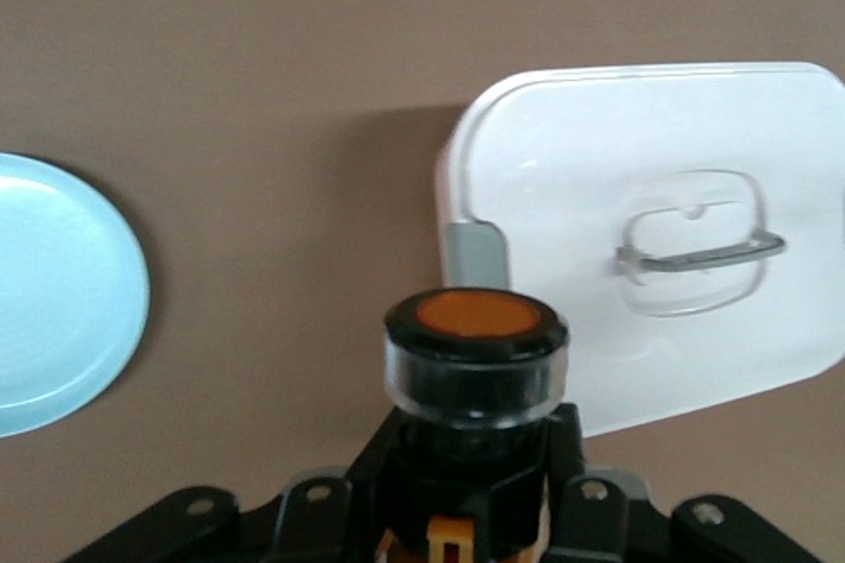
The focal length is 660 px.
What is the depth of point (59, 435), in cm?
44.9
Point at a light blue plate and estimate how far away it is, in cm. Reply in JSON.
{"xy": [59, 259], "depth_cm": 43.4}
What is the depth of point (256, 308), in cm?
49.0
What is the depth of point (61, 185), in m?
0.43
